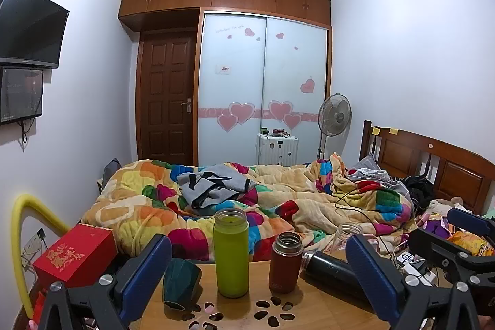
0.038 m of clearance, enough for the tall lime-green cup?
Nope

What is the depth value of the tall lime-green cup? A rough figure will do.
0.33 m

